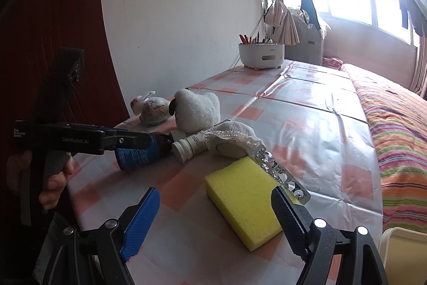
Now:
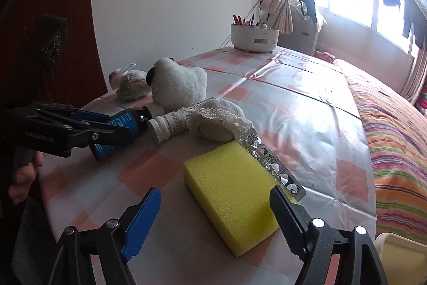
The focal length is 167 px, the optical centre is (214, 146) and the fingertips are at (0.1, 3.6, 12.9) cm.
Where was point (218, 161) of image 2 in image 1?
[232, 174]
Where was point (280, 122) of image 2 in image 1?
[289, 136]
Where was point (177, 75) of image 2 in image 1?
[197, 103]
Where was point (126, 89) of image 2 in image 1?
[148, 115]
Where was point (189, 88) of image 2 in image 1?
[209, 113]
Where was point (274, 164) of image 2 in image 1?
[283, 174]
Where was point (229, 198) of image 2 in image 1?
[242, 202]
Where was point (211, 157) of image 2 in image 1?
[227, 171]
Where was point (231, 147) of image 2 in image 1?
[243, 162]
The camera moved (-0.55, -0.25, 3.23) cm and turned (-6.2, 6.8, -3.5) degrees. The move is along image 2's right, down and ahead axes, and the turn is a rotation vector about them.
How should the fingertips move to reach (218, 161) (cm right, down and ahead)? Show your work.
Match in image 1: (232, 174)
Lens distortion: small
With the camera's turn undone = (232, 174) rotated by (6.2, -6.8, 3.5) degrees = (211, 156)
Shift in x = 211 − 218 = -7 px, too small to triangulate
Depth ≈ 14.6 cm
Right of the camera = (x − centre x) × depth ÷ focal length = (218 − 214) × 14.6 ÷ 167 = 0.3 cm
Down from the camera = (y − centre y) × depth ÷ focal length = (161 − 146) × 14.6 ÷ 167 = 1.3 cm
From the fingertips = (right, down, depth) − fingertips = (0.3, 1.3, 14.6) − (0.1, 3.6, 12.9) = (0.2, -2.3, 1.7) cm
Is that point where the fingertips would close? no
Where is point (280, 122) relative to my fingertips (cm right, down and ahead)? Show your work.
Match in image 1: (289, 136)
Lens distortion: too large to triangulate
Depth ≈ 24.3 cm
Right of the camera ≈ 10.2 cm
Down from the camera ≈ -3.8 cm
From the fingertips = (right, down, depth) − fingertips = (10.2, -3.8, 24.3) − (0.1, 3.6, 12.9) = (10.1, -7.4, 11.4) cm
Is that point where the fingertips would close? no
